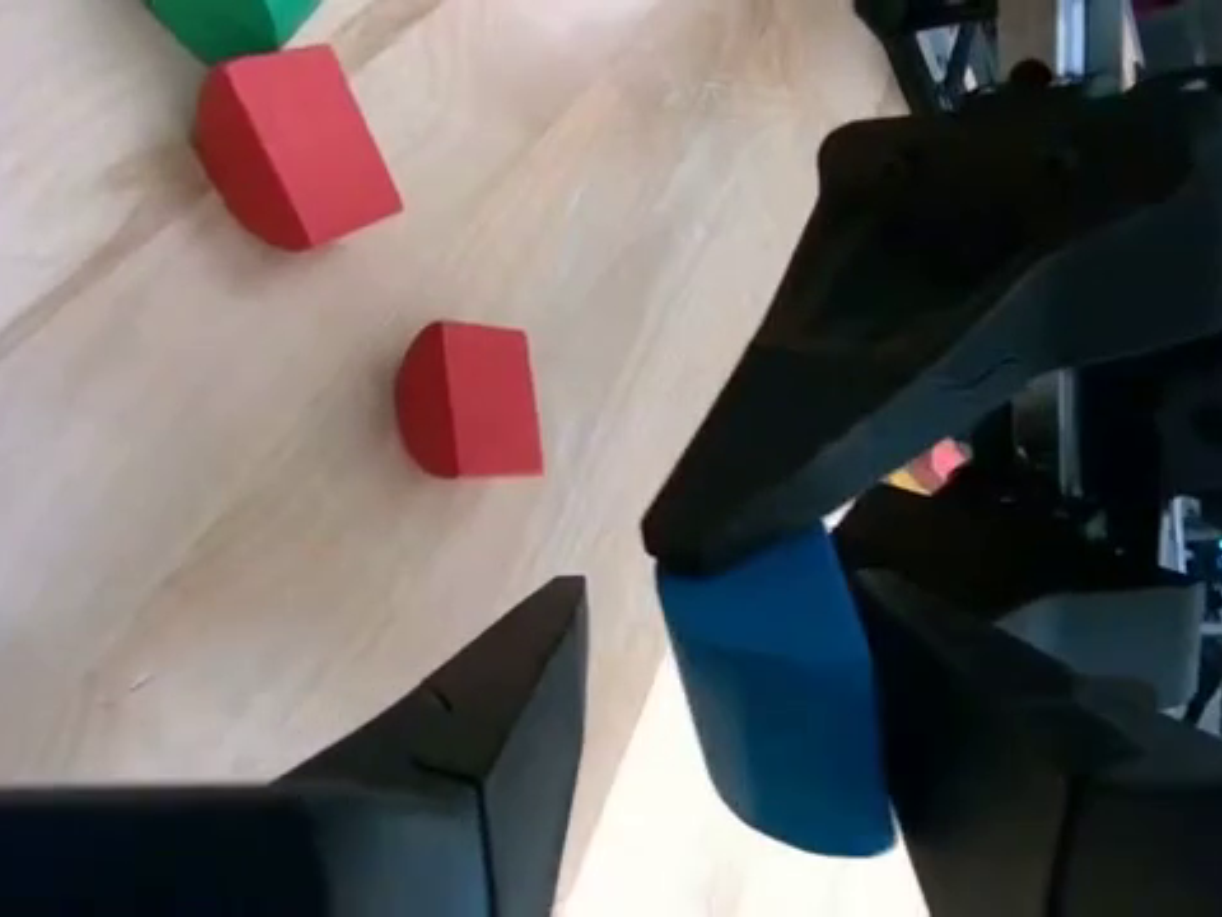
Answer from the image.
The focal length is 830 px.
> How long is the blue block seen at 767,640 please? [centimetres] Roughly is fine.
Roughly 3 cm at its longest.
